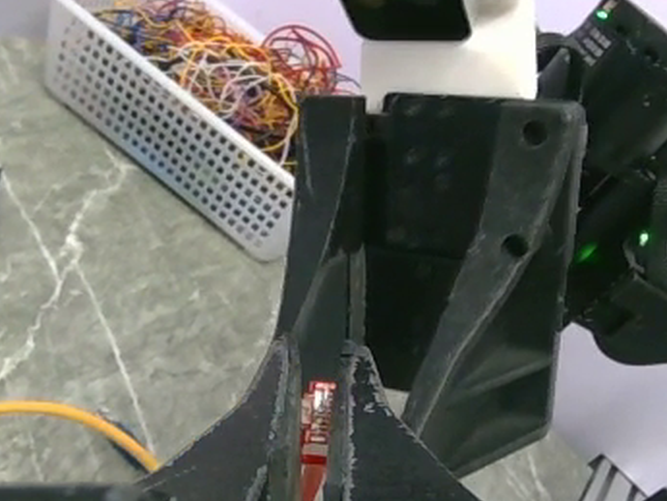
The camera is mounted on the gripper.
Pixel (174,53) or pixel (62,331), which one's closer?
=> Pixel (62,331).
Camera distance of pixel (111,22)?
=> 0.705 m.
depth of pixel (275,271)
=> 0.718 m.
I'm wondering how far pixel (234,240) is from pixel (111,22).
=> 0.230 m.
